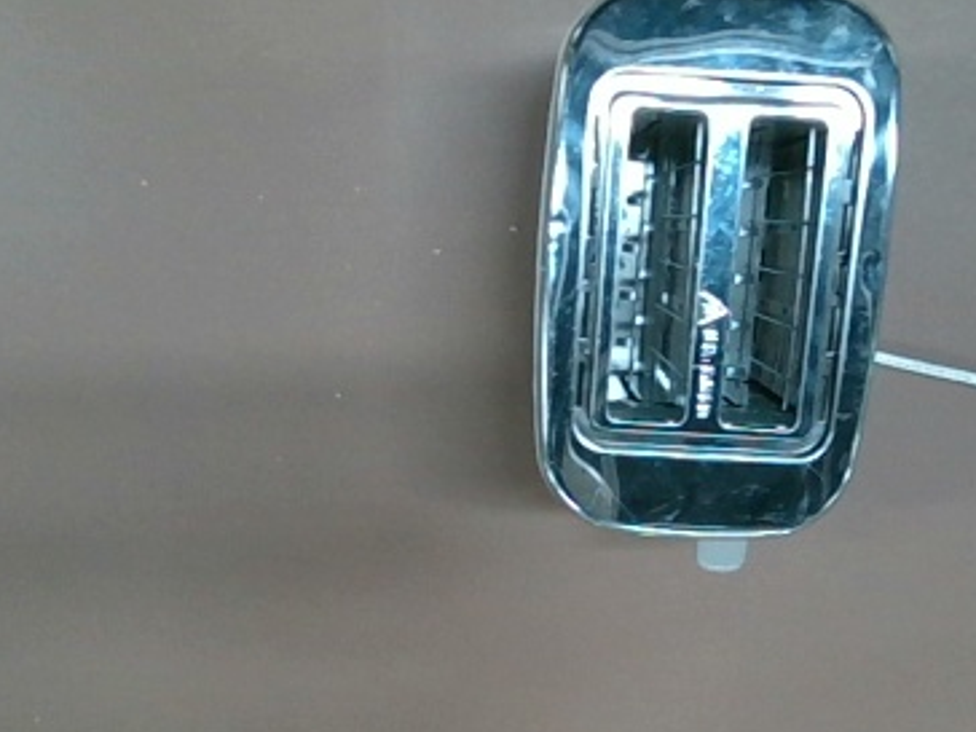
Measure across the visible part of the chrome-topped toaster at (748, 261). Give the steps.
Physical size: about 15.5 cm
Edges: (540, 243), (887, 274)
Apparent size = sqrt((887 - 540)^2 + (274 - 243)^2) = 348 px
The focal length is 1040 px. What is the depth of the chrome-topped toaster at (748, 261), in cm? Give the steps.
Depth = focal length * physical size / apparent size = 1040 * 15.5 / 348 = 46.3 cm
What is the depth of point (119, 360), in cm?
65.1
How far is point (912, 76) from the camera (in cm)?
61.4
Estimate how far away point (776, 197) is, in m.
0.492
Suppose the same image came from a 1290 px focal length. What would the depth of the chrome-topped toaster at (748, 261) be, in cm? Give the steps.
Depth = focal length * physical size / apparent size = 1290 * 15.5 / 348 = 57.5 cm
